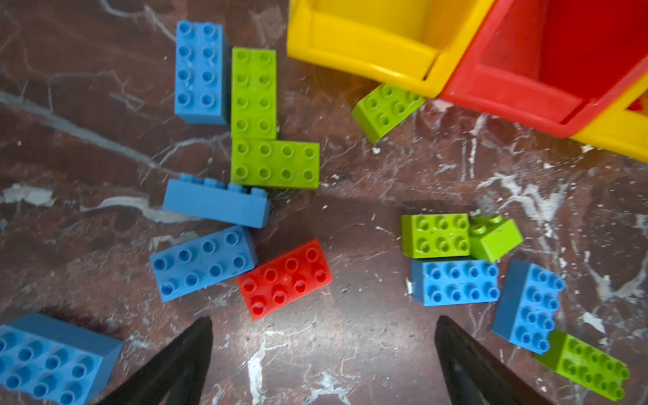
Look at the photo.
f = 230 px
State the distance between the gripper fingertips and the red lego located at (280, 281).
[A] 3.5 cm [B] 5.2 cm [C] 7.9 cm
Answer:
[C] 7.9 cm
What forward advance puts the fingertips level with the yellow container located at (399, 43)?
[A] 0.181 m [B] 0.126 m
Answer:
[B] 0.126 m
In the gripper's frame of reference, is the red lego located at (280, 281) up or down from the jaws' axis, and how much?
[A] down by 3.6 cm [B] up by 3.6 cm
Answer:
[A] down by 3.6 cm
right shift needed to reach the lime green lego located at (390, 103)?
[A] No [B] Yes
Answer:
[B] Yes
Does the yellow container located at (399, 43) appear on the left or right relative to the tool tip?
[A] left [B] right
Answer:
[B] right
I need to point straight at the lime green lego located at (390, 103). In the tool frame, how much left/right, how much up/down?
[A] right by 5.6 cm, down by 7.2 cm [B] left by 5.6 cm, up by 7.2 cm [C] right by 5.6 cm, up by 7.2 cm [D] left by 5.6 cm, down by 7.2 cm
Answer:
[C] right by 5.6 cm, up by 7.2 cm
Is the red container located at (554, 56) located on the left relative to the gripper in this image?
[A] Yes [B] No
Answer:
[B] No
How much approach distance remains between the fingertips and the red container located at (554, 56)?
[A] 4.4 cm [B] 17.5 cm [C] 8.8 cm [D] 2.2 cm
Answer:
[B] 17.5 cm
